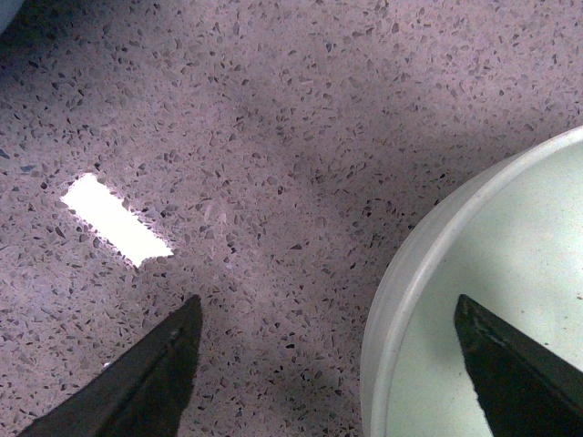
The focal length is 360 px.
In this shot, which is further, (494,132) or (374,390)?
(494,132)

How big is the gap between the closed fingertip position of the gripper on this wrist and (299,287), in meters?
0.022

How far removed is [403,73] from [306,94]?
0.035m

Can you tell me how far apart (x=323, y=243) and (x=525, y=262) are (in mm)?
70

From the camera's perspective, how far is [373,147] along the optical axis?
124mm

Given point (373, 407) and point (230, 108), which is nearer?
point (373, 407)

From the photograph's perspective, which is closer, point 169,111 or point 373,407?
point 373,407

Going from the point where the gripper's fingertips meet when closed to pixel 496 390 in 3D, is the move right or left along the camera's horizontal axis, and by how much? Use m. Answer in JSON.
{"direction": "right", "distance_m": 0.039}

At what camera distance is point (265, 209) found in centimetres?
11.9

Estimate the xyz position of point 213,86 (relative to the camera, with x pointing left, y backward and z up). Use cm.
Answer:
(2.5, -11.6, 4.4)

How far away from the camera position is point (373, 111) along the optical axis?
12.4 centimetres

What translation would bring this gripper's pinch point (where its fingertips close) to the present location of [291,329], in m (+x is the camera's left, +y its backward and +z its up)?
(0.008, -0.021, -0.013)

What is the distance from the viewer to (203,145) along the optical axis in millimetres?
116

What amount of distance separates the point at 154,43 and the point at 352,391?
0.133m

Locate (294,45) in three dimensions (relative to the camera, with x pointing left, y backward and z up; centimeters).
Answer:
(-0.1, -11.9, 5.9)

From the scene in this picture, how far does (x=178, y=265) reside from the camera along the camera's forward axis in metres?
0.116

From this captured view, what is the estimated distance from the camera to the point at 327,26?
12.1 centimetres

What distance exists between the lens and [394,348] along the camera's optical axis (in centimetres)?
6.9

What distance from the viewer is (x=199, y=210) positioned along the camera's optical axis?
11.6cm

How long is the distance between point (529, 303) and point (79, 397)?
137 millimetres

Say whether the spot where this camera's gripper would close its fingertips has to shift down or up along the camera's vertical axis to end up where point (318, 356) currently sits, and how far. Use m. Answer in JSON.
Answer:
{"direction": "down", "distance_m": 0.023}

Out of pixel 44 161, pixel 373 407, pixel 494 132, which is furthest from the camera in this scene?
pixel 494 132

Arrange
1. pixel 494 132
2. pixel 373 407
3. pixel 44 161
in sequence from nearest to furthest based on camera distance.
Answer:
pixel 373 407, pixel 44 161, pixel 494 132

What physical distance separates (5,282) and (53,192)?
0.100 ft

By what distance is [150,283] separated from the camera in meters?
0.115

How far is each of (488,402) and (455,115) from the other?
0.304ft

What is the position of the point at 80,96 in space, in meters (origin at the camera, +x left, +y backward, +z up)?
(0.065, -0.110, 0.039)
